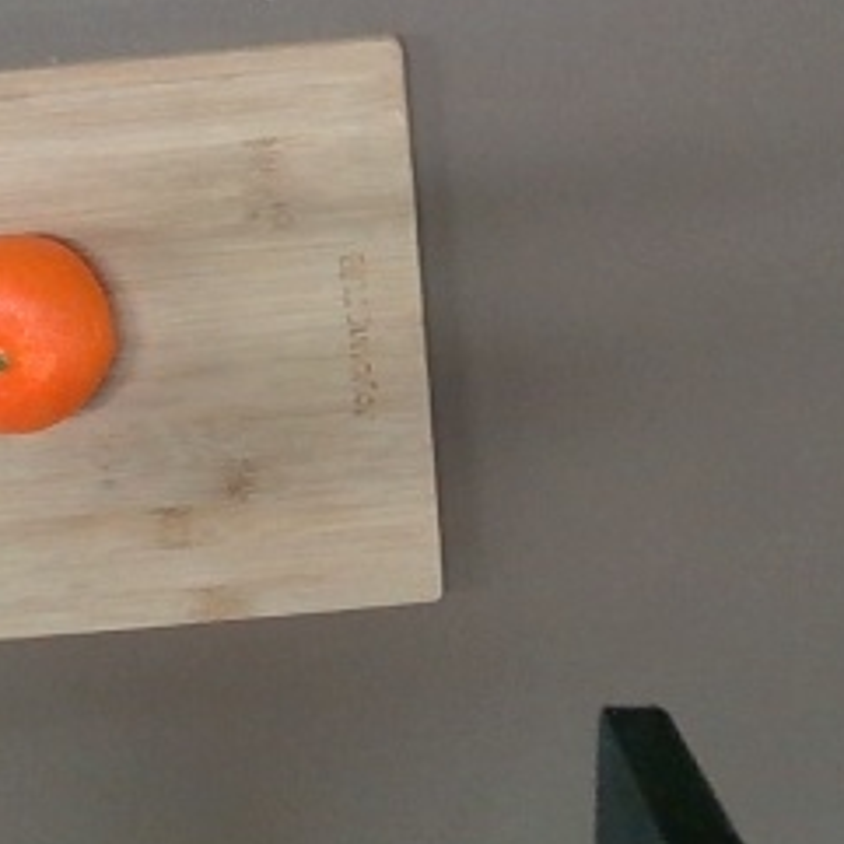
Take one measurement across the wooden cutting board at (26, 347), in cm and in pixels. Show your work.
Real size ≈ 23.6 cm
Edges: (3, 74), (50, 632)
Size in the image = √((50 - 3)² + (632 - 74)²) = 560 px
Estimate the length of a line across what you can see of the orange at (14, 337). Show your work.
Real size ≈ 7.3 cm
Edges: (14, 236), (14, 432)
Size in the image = 432 - 236 = 196 px
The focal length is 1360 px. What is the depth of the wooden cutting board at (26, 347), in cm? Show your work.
Distance from the camera = focal length × real size / size in the image = 1360 × 23.6 / 560 = 57.3 cm
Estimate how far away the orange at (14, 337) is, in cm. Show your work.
Distance from the camera = focal length × real size / size in the image = 1360 × 7.3 / 196 = 50.7 cm
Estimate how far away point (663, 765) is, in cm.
13.2
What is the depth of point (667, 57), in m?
0.538
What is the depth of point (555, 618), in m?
0.590
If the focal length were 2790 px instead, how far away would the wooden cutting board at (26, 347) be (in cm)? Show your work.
Distance from the camera = focal length × real size / size in the image = 2790 × 23.6 / 560 = 117.6 cm
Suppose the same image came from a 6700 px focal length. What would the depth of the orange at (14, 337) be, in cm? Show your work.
Distance from the camera = focal length × real size / size in the image = 6700 × 7.3 / 196 = 249.5 cm
